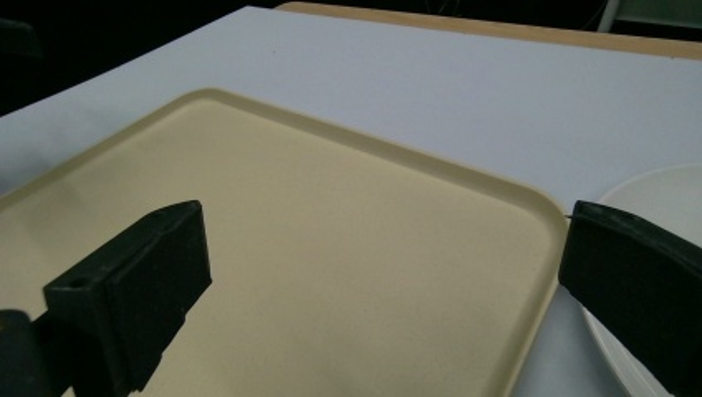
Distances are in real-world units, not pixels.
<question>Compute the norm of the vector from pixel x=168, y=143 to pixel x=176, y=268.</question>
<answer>30.3 centimeters or so.</answer>
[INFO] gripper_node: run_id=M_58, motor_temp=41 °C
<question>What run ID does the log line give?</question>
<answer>The log line gives the run ID as M_58.</answer>
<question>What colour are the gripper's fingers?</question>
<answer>Black</answer>
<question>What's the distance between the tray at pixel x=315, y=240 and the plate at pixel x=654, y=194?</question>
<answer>About 20.0 centimeters, straight-line.</answer>
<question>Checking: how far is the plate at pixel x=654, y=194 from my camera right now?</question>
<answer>Approximately 20.3 centimeters.</answer>
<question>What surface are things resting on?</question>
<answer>A white tabletop</answer>
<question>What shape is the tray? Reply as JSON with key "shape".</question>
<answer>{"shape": "rectangle with rounded corners"}</answer>
